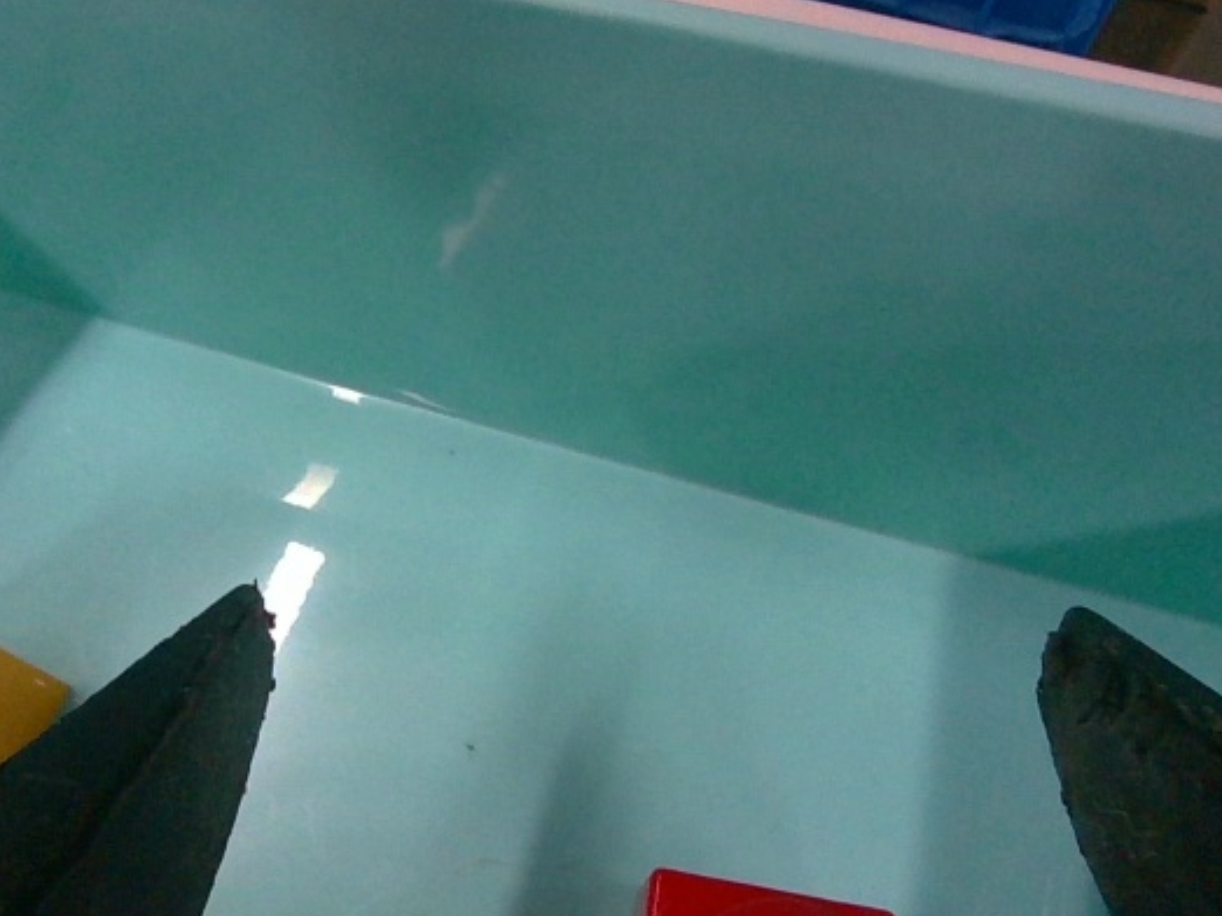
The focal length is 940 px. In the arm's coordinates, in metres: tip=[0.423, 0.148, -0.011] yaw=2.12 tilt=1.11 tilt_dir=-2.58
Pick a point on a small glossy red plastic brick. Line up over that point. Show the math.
Small glossy red plastic brick: pixel (692, 912)
Going straight down, the gripper lands at: (631, 775)
Offset right in the picture ≈ 0.006 m
Offset up in the picture ≈ -0.025 m
Picture right, in the arm's axes = (cos(yaw), sin(yaw)) = (cos(2.12), sin(2.12)) = (-0.522, 0.853)
Picture up, in the arm's axes = (-sin(yaw), cos(yaw)) = (-0.853, -0.522)
Move = offset right × picture right + offset up × picture up = 0.006 × (-0.522, 0.853) + (-0.025) × (-0.853, -0.522) = (0.018, 0.018) m
Target = tip + move = (0.423, 0.148) + (0.018, 0.018) = (0.441, 0.166) m
Length of the move = √(0.018² + 0.018²) = 0.025 m
Lined up before the move (within 0.02 m)? 0.025 ≥ 0.02, so no
